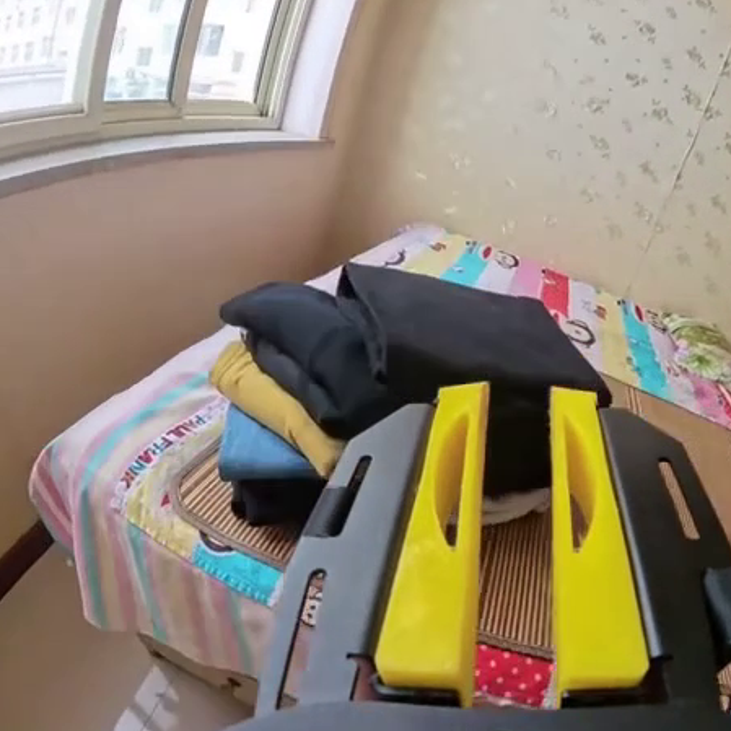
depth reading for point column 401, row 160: 202cm
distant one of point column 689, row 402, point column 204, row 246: Point column 204, row 246
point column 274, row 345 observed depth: 69cm
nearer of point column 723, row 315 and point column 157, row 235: Point column 157, row 235
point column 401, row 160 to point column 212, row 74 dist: 91cm
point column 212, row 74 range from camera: 152cm
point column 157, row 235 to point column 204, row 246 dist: 22cm
